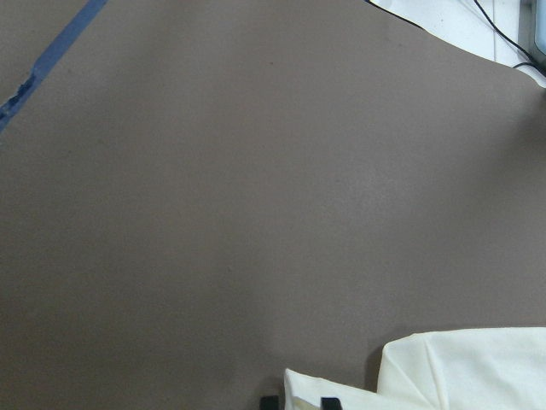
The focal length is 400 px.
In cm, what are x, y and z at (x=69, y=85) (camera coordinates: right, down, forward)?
(-11.8, -7.0, 22.9)

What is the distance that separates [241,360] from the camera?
192mm

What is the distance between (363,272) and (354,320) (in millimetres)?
29

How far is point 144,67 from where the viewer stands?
0.821ft

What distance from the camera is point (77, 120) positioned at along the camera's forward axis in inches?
8.72

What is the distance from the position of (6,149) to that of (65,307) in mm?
89

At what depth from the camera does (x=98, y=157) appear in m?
0.21

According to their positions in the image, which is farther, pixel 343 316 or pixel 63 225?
pixel 343 316

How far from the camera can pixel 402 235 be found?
252 mm

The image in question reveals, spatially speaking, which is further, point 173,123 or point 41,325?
point 173,123

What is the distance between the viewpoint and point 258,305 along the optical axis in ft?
0.68

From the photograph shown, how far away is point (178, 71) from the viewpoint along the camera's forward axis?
25.6 centimetres

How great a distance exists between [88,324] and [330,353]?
119 millimetres

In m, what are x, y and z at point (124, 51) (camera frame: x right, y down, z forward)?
(-0.095, -0.099, 0.251)

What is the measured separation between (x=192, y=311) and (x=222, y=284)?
2.0 centimetres

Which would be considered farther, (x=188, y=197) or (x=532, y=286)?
(x=532, y=286)

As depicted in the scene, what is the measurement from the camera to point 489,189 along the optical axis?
292 mm

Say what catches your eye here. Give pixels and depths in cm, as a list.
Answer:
- cloth [469,371]: 22.3 cm
